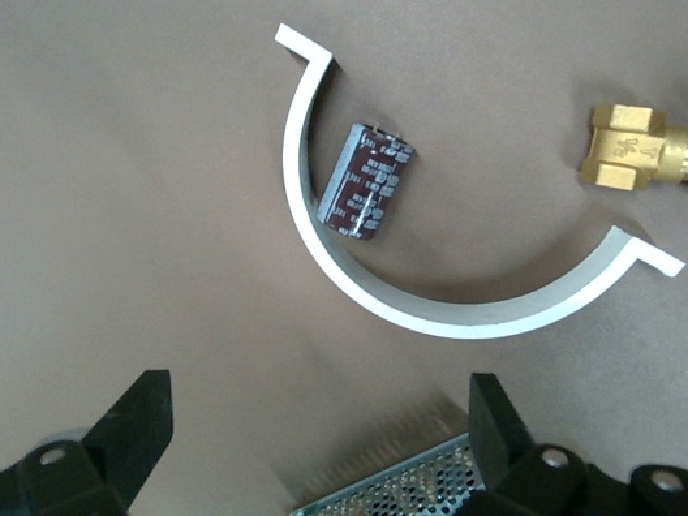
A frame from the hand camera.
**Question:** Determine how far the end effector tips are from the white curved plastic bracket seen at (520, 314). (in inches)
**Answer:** Approx. 4.2 inches.

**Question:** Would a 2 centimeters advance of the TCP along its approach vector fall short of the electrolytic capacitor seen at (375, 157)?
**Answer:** Yes.

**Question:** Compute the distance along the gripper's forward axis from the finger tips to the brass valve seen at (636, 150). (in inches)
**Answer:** Approx. 1.8 inches.

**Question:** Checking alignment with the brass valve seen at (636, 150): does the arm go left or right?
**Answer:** Right.

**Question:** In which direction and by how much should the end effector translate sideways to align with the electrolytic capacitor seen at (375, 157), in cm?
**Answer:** Right: 2.0 centimeters.

